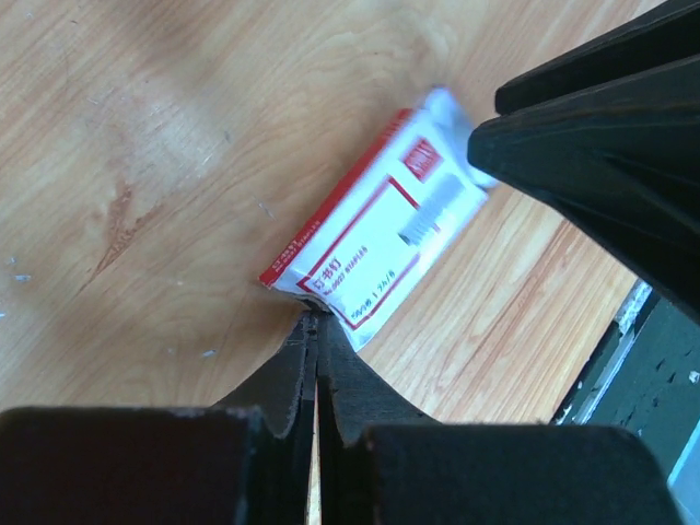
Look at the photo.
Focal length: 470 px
[request] Please tell me the depth of point <272, 387> as seen from the camera. [inches] Format: JSON
[reply] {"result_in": 3}
[request] what is distance between point <154, 26> and point <106, 295>
[inches] Format: JSON
[reply] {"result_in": 3}
[request] Determine whether point <474, 91> is located at a distance greater than 20 in from the camera. Format: JSON
[reply] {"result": false}
[request] Which is the far one, point <616, 456> or point <154, 26>? Format: JSON
[reply] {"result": "point <154, 26>"}
[request] Which is nearer to us in this shot, point <423, 246> or point <106, 295>? Format: JSON
[reply] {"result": "point <106, 295>"}
[request] how far away is point <231, 237> from the camera in this shot
[inches] Format: JSON
[reply] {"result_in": 5}
[request] How far does point <474, 91> sit from point <231, 237>? [inches] Format: JSON
[reply] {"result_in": 4}
[request] Give the 3D distance separating point <272, 387> and point <423, 246>. [inches] Format: JSON
[reply] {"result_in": 3}
